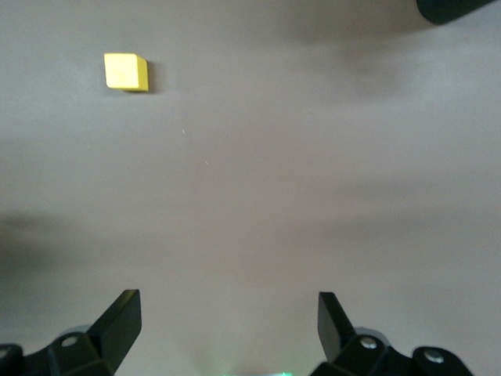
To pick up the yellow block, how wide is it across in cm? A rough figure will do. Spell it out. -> six centimetres
